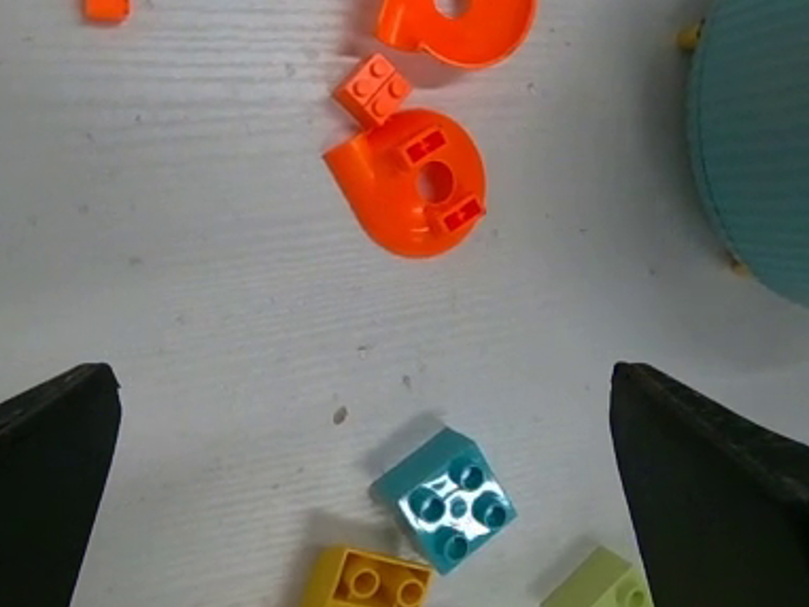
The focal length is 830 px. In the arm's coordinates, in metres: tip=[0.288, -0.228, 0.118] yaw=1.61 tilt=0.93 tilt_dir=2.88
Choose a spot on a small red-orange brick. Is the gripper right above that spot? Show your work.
Small red-orange brick: at (372, 90)
Where the gripper would land: (237, 339)
Gap right in the picture ≈ 0.038 m
Gap up in the picture ≈ 0.075 m
Picture right, in the arm's axes = (cos(yaw), sin(yaw)) = (cos(1.61), sin(1.61)) = (-0.039, 0.999)
Picture up, in the arm's axes = (-sin(yaw), cos(yaw)) = (-0.999, -0.039)
Move = gap right * picture right + gap up * picture up = 0.038 * (-0.039, 0.999) + 0.075 * (-0.999, -0.039) = (-0.076, 0.035) m
Goal = tip + move = (0.288, -0.228) + (-0.076, 0.035) = (0.212, -0.193) m
Distance to move = sqrt((-0.076)^2 + 0.035^2) = 0.084 m
Lined up (within 0.02 m)? 0.084 >= 0.02, so no
